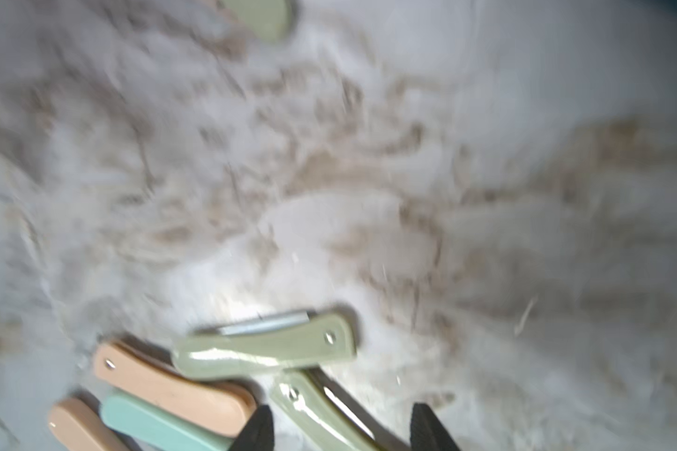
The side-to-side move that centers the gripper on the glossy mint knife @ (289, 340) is 3cm left.
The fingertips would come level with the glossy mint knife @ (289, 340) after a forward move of 5cm.
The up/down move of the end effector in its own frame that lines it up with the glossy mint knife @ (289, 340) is 2cm down.
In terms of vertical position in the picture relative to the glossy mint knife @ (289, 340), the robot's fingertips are further down.
